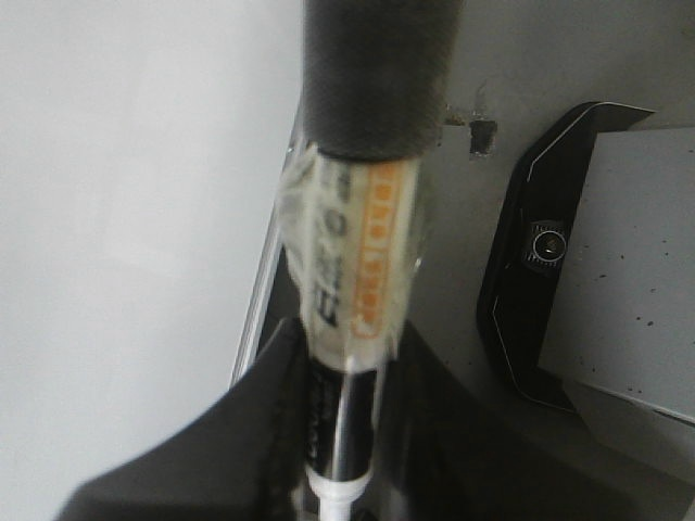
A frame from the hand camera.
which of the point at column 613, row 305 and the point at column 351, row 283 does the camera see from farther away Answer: Of the point at column 613, row 305 and the point at column 351, row 283, the more remote from the camera is the point at column 613, row 305.
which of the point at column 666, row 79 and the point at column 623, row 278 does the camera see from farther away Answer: Of the point at column 666, row 79 and the point at column 623, row 278, the more remote from the camera is the point at column 666, row 79.
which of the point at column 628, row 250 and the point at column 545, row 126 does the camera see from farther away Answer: Of the point at column 628, row 250 and the point at column 545, row 126, the more remote from the camera is the point at column 545, row 126.
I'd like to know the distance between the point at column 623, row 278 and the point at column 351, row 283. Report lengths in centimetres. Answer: Taking depth into account, the point at column 623, row 278 and the point at column 351, row 283 are 66.6 centimeters apart.
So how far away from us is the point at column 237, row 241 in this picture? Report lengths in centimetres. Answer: The depth of the point at column 237, row 241 is 33.9 centimeters.
